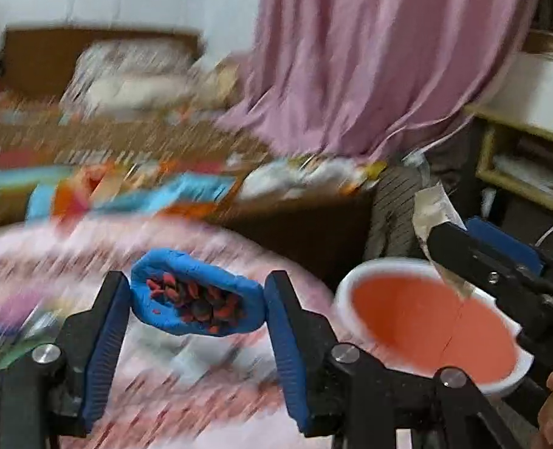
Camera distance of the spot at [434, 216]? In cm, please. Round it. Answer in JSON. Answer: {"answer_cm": 16}
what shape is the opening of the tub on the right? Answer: It's round, seen as an oval from this angle.
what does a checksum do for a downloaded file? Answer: It lets you check that the file wasn't corrupted or changed along the way.
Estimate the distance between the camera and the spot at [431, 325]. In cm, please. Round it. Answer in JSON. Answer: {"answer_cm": 53}
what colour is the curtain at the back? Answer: It's a dusty pink or mauve.
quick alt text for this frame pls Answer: Black gripper fingers holding a small blue packet over a patterned surface in a cluttered bedroom.
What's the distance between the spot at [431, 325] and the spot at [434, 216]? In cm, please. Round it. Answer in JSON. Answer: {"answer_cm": 44}
